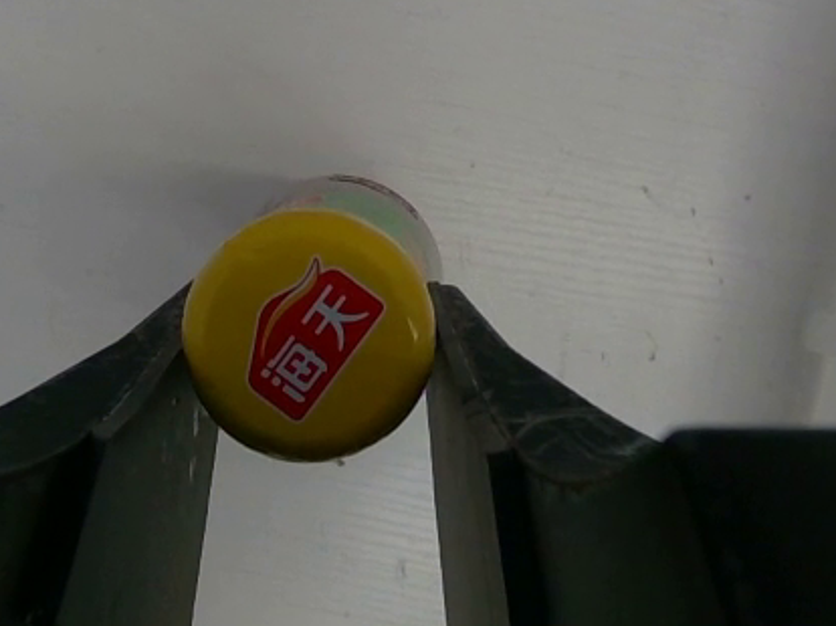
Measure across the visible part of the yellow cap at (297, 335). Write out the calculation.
Actual span ≈ 3.5 cm
Edge pixels: (184, 335), (433, 335)
Apparent span = 433 - 184 = 249 px
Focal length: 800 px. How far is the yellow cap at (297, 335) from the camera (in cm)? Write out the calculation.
Depth = focal length * actual span / apparent span = 800 * 3.5 / 249 = 11.2 cm
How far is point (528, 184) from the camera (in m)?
0.289
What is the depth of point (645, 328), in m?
0.287
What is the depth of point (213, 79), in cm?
29.3
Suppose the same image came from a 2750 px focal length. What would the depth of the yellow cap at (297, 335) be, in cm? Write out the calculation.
Depth = focal length * actual span / apparent span = 2750 * 3.5 / 249 = 38.7 cm
